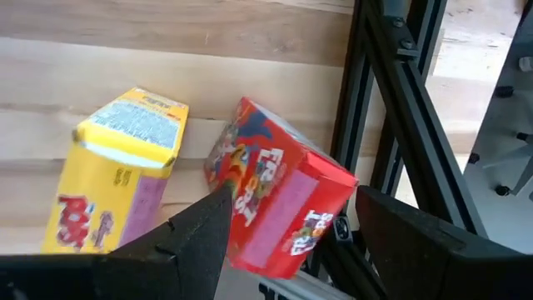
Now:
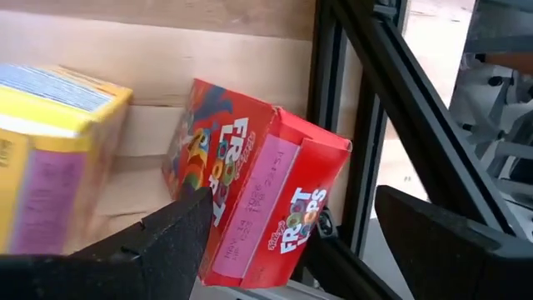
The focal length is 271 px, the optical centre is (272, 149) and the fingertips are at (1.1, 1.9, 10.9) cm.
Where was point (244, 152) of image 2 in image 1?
[277, 176]
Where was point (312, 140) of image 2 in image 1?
[327, 177]
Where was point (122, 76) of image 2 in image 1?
[182, 94]
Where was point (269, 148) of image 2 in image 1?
[295, 179]
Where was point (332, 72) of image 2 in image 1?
[359, 100]
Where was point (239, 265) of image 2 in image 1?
[260, 258]
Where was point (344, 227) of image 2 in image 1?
[359, 233]
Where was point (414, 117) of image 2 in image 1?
[419, 155]
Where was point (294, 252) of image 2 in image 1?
[301, 256]
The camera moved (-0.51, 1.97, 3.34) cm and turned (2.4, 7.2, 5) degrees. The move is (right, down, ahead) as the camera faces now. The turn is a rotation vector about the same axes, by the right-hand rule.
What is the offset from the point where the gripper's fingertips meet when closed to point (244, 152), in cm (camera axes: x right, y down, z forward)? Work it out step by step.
In image 1: (277, 176)
Lens distortion: small
Without the rotation = (277, 176) rotated by (-2.4, -7.2, -5) degrees = (246, 189)
Parallax in y = 189 - 152 = 37 px
Pixels from centre = 189 - 149 = 40 px
Depth = (focal length * move down - pixels from centre * move ahead) / parallax = (271 * 1.97 - 40 * 3.34) / 37 = (533.87 - 133.6) / 37 = 400.27 / 37 = 10.8 cm
Right of the camera = (x - centre x) * depth / focal length = (244 - 272) * 10.8 / 271 = -1.1 cm
Down from the camera = (y - centre y) * depth / focal length = (152 - 149) * 10.8 / 271 = 0.1 cm
Offset = (right, down, depth) - fingertips = (-1.1, 0.1, 10.8) - (1.1, 1.9, 10.9) = (-2.2, -1.8, -0.1) cm
Is that point where the fingertips would close? maybe
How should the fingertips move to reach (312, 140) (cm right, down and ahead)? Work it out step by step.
In image 1: (327, 177)
Lens distortion: small
Without the rotation = (327, 177) rotated by (-2.4, -7.2, -5) degrees = (295, 185)
Parallax in y = 185 - 140 = 45 px
Pixels from centre = 185 - 149 = 36 px
Depth = (focal length * move down - pixels from centre * move ahead) / parallax = (271 * 1.97 - 36 * 3.34) / 45 = (533.87 - 120.24) / 45 = 413.63 / 45 = 9.2 cm
Right of the camera = (x - centre x) * depth / focal length = (312 - 272) * 9.2 / 271 = 1.4 cm
Down from the camera = (y - centre y) * depth / focal length = (140 - 149) * 9.2 / 271 = -0.3 cm
Offset = (right, down, depth) - fingertips = (1.4, -0.3, 9.2) - (1.1, 1.9, 10.9) = (0.3, -2.2, -1.7) cm
Is that point where the fingertips would close? no
